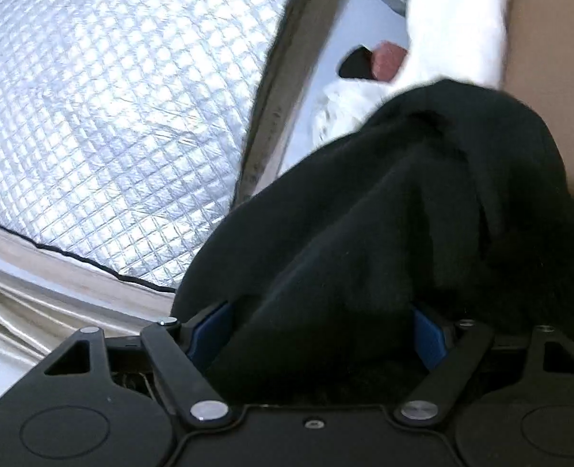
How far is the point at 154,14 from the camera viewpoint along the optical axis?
0.884 m

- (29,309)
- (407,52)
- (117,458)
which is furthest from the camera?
(29,309)

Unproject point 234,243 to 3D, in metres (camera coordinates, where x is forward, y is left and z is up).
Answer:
(0.135, 0.020, -0.004)

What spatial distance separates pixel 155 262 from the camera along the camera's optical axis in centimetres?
126.9

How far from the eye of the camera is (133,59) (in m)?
0.945

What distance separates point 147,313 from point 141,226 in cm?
40.0

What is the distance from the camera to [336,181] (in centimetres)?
13.0

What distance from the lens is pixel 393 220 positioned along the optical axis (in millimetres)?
113

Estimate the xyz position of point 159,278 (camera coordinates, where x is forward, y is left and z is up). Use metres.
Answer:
(1.297, 0.484, -0.169)

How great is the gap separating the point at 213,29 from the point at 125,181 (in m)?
0.579

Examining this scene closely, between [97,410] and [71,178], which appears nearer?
[97,410]

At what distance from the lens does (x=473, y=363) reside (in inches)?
2.77

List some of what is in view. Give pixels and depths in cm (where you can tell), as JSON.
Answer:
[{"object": "white garment", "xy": [456, 6]}, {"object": "silver quilted cover", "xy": [95, 101], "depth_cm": 102.2}]

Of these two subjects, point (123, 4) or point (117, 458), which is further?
point (123, 4)

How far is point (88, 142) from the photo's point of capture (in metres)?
1.086

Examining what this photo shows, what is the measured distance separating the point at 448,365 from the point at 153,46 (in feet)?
3.707

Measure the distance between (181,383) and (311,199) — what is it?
0.082 meters

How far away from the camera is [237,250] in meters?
0.134
